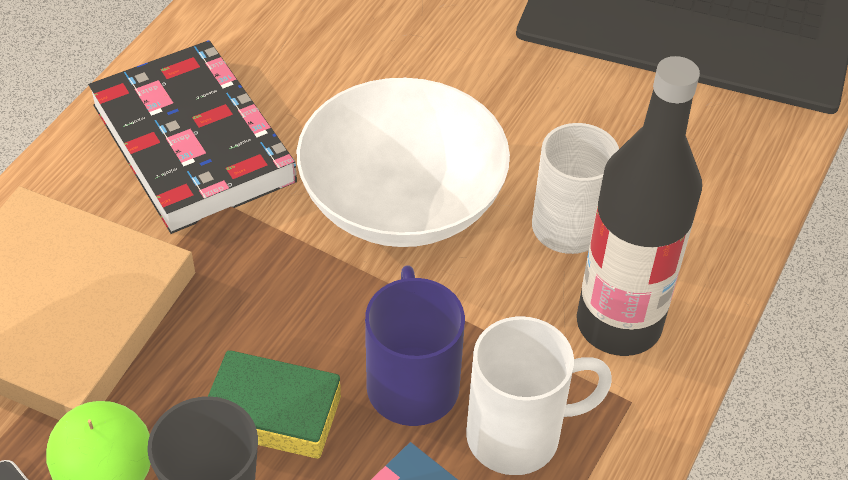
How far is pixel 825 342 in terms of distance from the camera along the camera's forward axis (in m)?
2.19

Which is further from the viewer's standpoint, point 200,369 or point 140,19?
point 140,19

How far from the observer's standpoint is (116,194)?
125.1 cm

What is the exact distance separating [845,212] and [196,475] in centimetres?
162.7

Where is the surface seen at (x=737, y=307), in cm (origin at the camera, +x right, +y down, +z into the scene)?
(27.8, 6.0, 118.4)

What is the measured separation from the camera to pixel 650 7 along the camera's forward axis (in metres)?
1.42

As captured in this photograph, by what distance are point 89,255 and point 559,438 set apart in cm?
43.4

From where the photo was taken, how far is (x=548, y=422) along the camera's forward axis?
3.350 feet

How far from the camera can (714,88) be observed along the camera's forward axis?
135.7 cm

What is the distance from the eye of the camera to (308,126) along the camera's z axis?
122.4 cm

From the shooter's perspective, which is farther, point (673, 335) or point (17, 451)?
point (673, 335)

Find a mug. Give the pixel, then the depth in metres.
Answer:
(414, 331), 1.124 metres

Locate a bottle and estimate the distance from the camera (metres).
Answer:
(643, 222), 1.011 metres

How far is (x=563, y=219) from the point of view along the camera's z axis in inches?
46.60

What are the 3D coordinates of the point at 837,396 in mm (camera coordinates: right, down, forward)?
(657, 249, 2122)

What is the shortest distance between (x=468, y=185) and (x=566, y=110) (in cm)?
15.2

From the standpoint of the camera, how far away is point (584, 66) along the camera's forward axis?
1.37 metres

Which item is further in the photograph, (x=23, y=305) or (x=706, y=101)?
(x=706, y=101)

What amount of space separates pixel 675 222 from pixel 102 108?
1.916 ft
